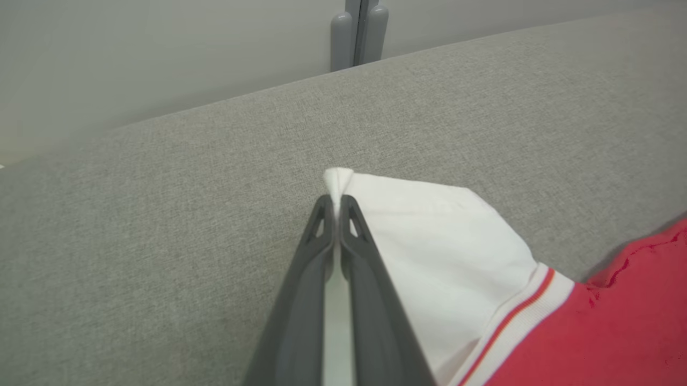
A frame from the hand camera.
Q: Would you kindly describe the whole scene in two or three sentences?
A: A gripper with two dark grey jaws is at the tip of a piece of white fabric, which lies on a grey, finely textured surface. A white band with a red stripe runs between the white fabric and the red fabric at the lower right. Beyond the surface's far edge is a plain, pale grey area, with two rounded grey shapes side by side at the top.
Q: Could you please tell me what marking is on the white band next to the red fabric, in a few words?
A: A red stripe
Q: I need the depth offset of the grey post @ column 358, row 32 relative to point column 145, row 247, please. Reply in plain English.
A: The grey post @ column 358, row 32 is 33.7 cm farther back.
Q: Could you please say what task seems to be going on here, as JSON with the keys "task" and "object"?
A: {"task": "grasping or handling cloth, possibly to fold or move it", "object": "white and red fabric item"}
